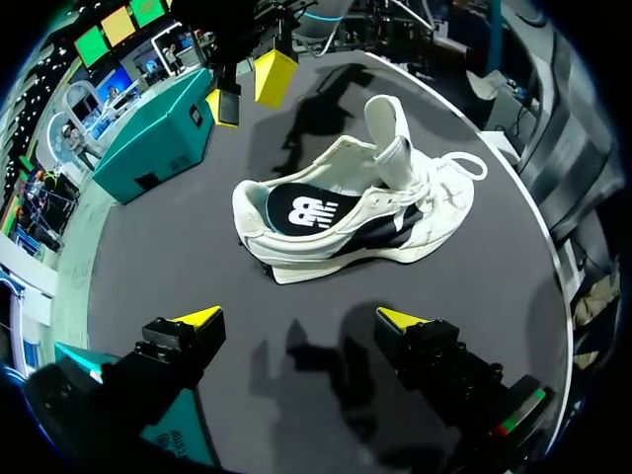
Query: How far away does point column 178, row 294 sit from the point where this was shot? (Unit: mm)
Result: ~261 mm
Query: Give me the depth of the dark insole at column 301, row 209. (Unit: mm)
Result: ~194 mm
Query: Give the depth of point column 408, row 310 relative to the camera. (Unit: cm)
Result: ~20.6 cm
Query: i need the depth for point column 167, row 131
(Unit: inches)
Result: ~11.7 in
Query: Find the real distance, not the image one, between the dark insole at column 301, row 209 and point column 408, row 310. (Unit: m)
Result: ~0.161 m
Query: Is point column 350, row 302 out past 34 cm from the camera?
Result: No
